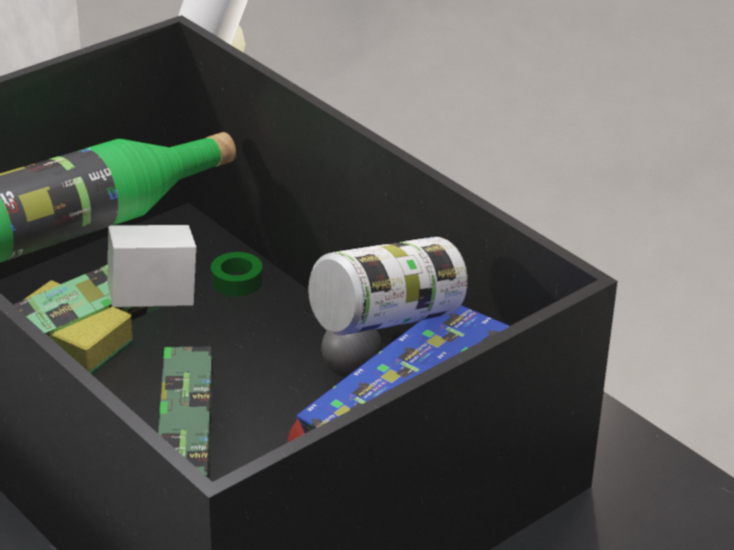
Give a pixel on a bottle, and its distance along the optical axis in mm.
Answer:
(95, 189), 1539 mm

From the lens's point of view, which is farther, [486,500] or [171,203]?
[171,203]

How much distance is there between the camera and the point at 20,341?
4.213ft

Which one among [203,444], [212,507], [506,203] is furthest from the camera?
[506,203]

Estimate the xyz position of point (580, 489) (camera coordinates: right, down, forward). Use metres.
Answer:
(0.184, 0.185, 1.454)

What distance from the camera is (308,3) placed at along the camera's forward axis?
373.1 cm

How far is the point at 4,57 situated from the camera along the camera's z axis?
291.1 cm

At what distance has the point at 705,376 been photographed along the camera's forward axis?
266.7 cm

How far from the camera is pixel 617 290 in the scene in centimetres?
285.5

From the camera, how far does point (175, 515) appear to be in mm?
1178

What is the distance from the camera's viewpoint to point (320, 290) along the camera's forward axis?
1343mm

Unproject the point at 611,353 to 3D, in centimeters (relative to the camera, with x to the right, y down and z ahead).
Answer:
(39.4, 12.6, 271.1)

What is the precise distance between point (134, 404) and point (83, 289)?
134 mm

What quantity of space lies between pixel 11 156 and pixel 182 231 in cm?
19.1

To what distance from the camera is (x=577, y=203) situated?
307.7cm

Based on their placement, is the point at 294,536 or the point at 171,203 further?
the point at 171,203

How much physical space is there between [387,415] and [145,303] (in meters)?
0.42

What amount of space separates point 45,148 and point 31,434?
16.15 inches
